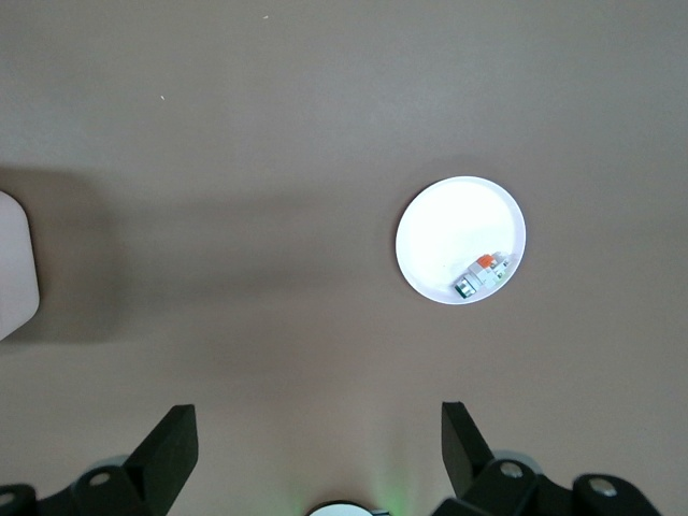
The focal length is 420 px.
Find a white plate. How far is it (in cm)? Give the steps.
Pixel: (462, 219)
Edges: (397, 240), (525, 240)
Size in pixels = 525 − 397 = 128 px
True size ≈ 18.3 cm
Distance from the camera = focal length × true size ÷ size in pixels = 420 × 18.3 ÷ 128 = 60.0 cm
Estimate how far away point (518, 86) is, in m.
0.548
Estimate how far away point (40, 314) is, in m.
0.609
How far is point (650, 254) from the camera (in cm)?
61.6
